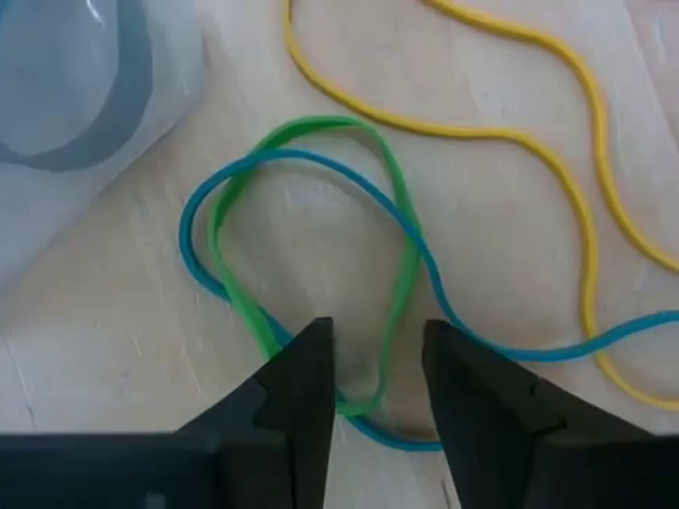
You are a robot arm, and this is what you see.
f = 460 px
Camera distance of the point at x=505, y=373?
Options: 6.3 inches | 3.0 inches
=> 3.0 inches
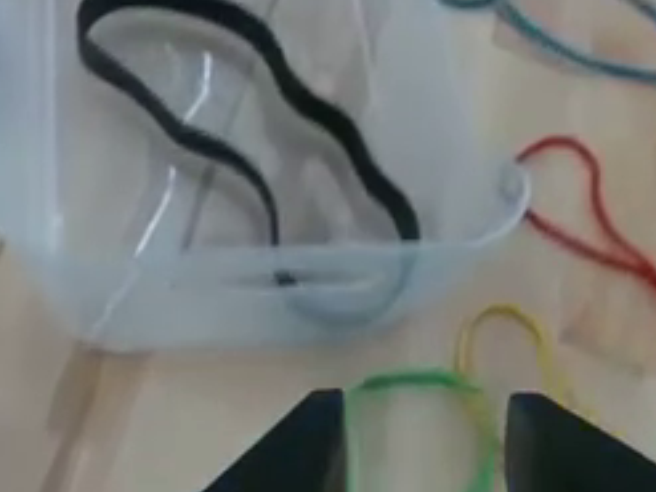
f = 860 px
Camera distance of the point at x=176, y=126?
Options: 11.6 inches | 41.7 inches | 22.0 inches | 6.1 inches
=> 11.6 inches
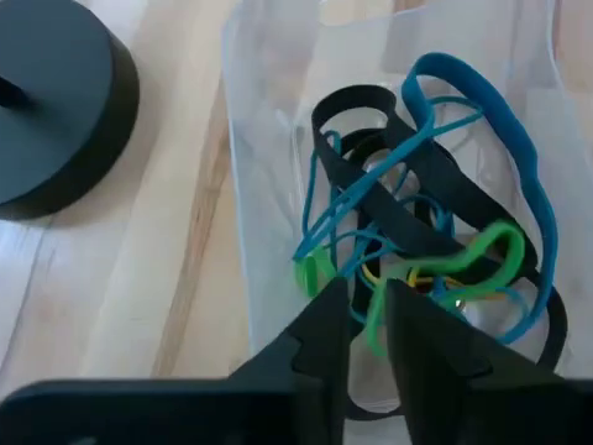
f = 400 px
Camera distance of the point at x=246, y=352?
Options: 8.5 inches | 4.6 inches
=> 8.5 inches
